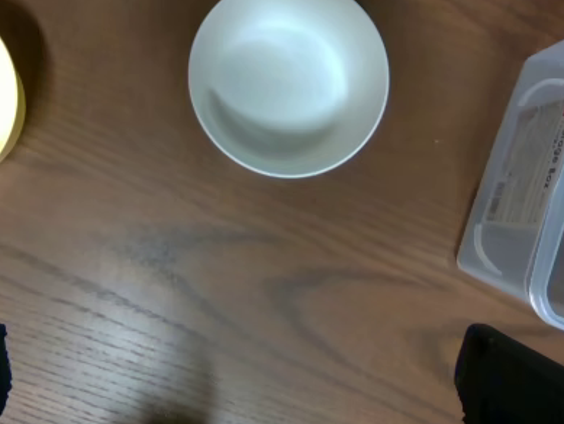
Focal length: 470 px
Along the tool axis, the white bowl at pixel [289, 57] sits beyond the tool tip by 26 centimeters.
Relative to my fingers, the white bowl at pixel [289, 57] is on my right.
